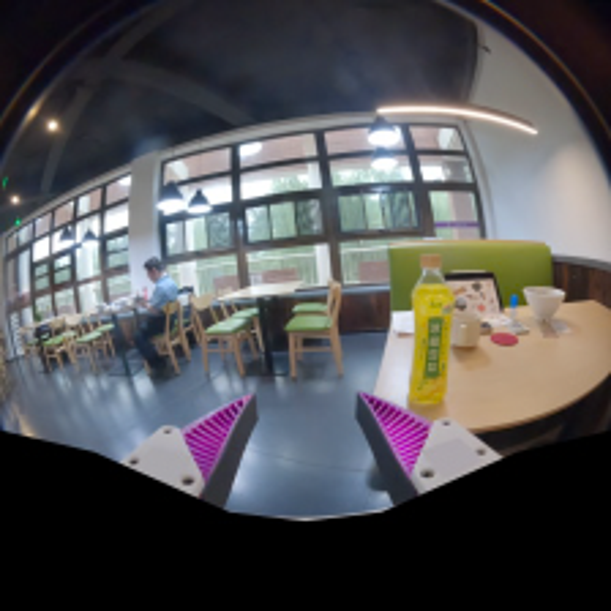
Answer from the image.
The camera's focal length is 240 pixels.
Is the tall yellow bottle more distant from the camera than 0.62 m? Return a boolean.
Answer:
False
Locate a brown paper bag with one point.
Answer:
I don't see the brown paper bag anywhere in the frame.
